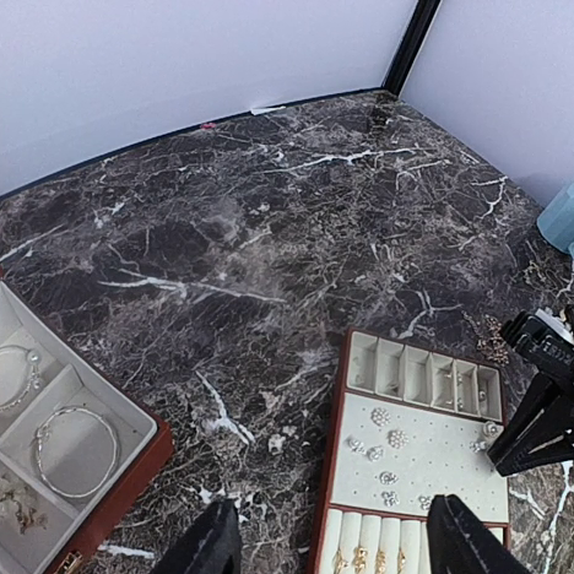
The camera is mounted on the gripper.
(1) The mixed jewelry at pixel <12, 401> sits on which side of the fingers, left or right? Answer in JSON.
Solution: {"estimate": "left"}
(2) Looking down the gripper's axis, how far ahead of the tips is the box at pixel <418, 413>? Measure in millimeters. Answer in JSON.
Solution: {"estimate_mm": 194}
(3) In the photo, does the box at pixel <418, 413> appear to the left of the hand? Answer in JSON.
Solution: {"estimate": false}
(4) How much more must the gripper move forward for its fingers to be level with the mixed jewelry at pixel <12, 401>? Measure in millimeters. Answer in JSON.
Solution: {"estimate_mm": 129}
